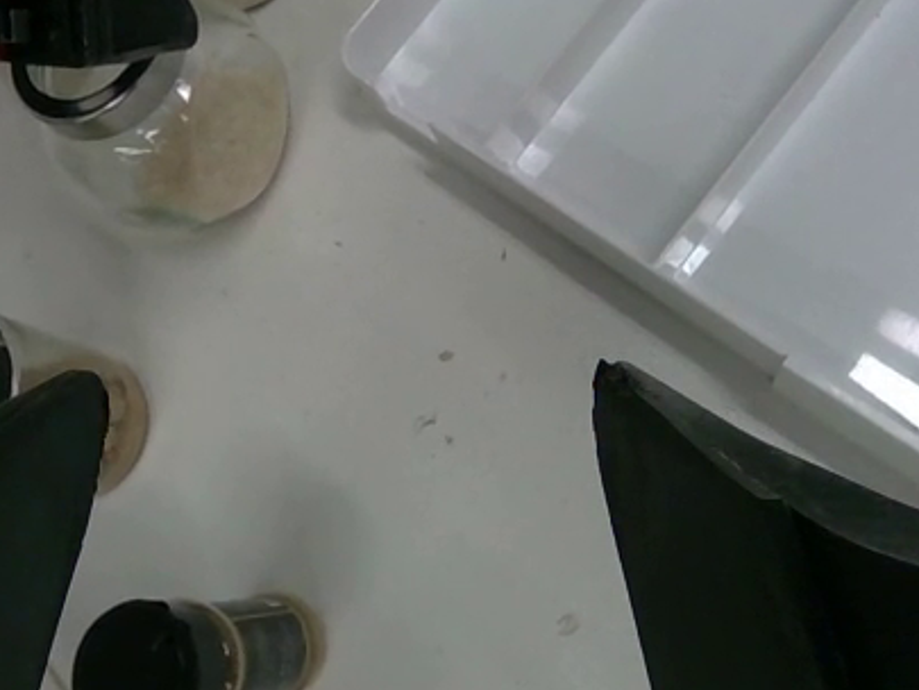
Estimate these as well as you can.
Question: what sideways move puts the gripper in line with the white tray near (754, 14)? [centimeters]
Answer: 15.7cm to the right

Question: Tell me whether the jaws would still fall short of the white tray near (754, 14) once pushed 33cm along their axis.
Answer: no

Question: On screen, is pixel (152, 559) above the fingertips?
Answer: no

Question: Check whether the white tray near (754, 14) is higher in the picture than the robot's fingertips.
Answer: yes

